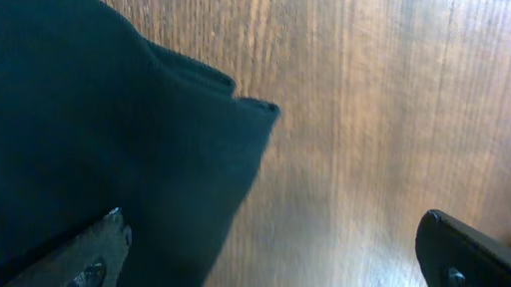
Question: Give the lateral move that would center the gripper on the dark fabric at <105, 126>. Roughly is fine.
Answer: Left: 7 cm.

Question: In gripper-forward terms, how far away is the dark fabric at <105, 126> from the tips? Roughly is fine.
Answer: 5 cm.

